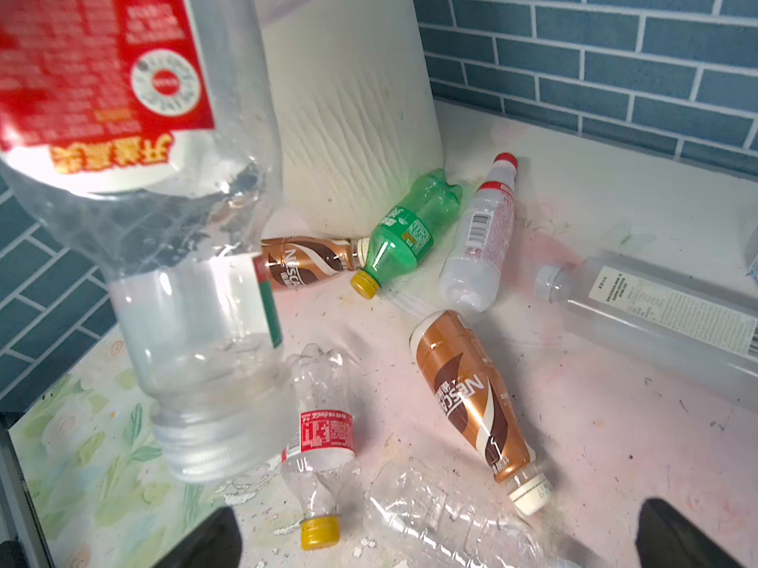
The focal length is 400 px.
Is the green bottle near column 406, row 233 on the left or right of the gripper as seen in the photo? left
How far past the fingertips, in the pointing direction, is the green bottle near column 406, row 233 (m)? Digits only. 0.353
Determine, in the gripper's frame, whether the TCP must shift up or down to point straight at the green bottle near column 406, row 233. down
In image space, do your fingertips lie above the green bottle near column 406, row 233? no
